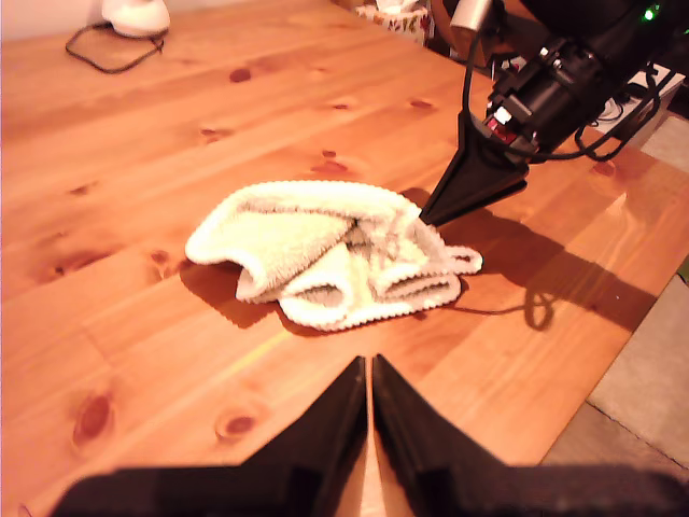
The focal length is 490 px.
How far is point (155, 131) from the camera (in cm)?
51.5
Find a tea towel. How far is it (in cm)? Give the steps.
Position in the image: (312, 252)
Edge pixels: (186, 256), (481, 256)
Apparent size = 481 - 186 = 295 px
Physical size: about 23.3 cm
Depth = focal length * physical size / apparent size = 490 * 23.3 / 295 = 38.7 cm
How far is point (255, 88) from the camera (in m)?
0.610
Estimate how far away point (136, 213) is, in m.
0.423
